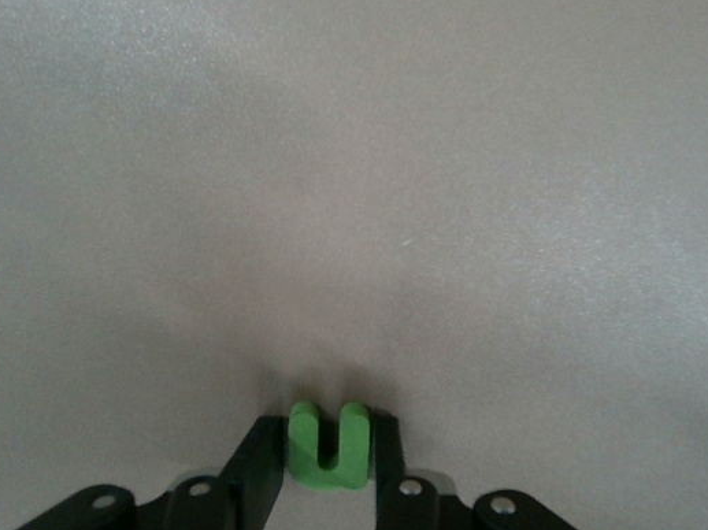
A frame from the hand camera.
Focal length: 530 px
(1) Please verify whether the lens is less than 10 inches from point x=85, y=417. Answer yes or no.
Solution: yes
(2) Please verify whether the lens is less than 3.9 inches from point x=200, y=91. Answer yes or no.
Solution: no
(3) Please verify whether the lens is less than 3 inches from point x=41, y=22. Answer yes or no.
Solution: no
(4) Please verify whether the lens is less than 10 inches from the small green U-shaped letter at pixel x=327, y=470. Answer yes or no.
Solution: yes
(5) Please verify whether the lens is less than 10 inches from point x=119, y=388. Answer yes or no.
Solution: yes
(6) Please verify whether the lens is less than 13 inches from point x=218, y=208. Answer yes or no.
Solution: yes
